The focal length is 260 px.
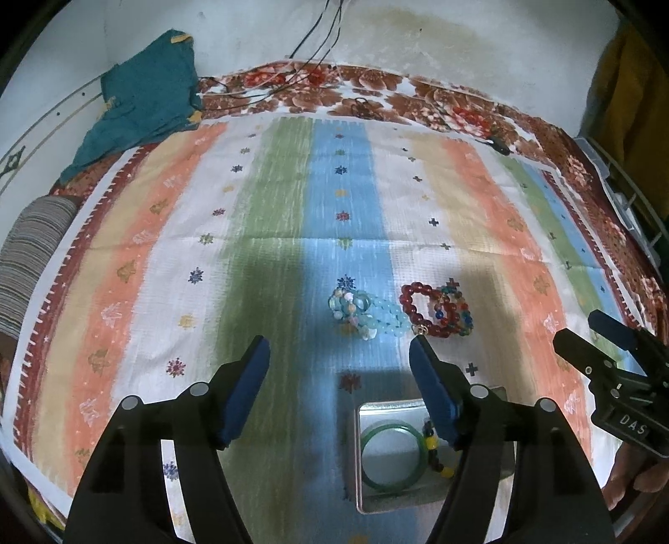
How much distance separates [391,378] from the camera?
0.811 ft

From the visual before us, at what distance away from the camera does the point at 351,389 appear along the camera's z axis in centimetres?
23.8

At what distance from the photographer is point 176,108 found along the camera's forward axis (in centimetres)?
49.7

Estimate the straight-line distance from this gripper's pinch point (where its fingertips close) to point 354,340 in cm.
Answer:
14.1

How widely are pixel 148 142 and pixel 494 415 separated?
30.59 inches

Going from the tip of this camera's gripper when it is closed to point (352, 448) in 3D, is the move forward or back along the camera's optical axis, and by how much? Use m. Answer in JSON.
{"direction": "forward", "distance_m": 0.043}

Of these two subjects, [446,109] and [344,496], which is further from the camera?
[446,109]

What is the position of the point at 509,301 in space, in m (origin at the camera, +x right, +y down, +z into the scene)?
(0.243, 0.036, 0.308)

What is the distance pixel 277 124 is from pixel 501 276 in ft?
1.804

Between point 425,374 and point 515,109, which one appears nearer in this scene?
point 425,374

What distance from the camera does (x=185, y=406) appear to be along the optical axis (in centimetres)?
6.5

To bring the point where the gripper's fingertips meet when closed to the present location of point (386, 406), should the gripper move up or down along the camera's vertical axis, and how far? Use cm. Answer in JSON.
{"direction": "down", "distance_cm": 7.9}

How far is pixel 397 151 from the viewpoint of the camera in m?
0.486

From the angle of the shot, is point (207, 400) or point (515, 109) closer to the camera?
point (207, 400)

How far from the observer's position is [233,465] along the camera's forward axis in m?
0.176

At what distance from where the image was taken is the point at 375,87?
652 mm

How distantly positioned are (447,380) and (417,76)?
0.967m

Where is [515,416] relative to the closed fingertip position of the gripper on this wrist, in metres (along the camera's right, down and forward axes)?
(0.059, 0.012, -0.069)

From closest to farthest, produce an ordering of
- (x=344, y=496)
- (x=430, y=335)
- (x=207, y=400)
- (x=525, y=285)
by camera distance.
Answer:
(x=207, y=400) → (x=344, y=496) → (x=430, y=335) → (x=525, y=285)

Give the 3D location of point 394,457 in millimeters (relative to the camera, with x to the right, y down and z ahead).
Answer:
(53, 173, 197)

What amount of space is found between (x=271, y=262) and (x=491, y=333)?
29.2cm

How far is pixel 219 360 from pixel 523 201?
64.3cm

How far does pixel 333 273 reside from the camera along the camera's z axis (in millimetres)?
309

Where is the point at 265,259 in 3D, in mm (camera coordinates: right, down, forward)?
(-91, -21, 309)

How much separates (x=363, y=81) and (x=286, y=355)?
0.824 m

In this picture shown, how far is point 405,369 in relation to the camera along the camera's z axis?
253 mm

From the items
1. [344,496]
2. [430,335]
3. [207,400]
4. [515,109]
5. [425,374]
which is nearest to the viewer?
[207,400]
